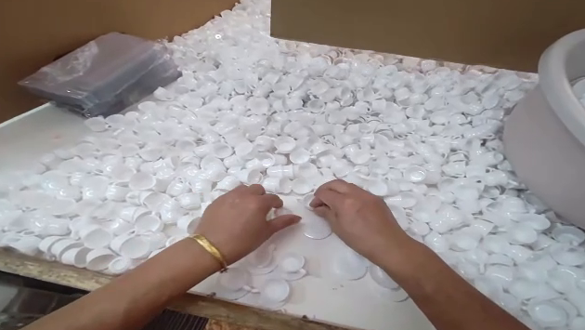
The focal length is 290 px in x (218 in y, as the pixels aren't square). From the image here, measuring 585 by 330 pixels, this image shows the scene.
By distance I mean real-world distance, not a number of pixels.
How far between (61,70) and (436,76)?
624 millimetres

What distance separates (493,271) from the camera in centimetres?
33.2

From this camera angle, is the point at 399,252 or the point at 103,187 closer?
the point at 399,252

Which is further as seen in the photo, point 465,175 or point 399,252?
point 465,175

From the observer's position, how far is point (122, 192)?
386 mm

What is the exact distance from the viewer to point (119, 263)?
322 millimetres

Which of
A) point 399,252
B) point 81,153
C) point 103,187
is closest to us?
point 399,252

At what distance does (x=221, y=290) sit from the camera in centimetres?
31.5

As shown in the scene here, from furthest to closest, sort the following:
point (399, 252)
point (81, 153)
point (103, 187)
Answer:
point (81, 153) > point (103, 187) > point (399, 252)

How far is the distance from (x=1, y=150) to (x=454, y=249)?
0.684m

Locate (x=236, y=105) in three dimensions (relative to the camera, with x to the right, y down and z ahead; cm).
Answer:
(-9.6, -13.6, 51.2)

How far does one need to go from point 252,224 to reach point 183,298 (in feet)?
0.413

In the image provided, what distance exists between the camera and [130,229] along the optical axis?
0.349 m

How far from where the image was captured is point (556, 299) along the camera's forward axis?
1.037ft

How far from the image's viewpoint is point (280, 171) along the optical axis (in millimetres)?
414

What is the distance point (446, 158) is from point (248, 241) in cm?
35.0

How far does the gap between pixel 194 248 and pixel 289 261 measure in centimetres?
12.6

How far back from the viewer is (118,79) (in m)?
0.475

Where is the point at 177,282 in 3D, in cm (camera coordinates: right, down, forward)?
(-9.2, 12.5, 23.3)

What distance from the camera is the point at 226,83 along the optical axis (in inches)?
21.09

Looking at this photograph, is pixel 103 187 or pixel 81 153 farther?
pixel 81 153

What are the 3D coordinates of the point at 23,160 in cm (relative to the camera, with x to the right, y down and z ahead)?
(-40.0, -0.8, 43.5)

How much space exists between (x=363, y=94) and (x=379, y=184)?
0.228m
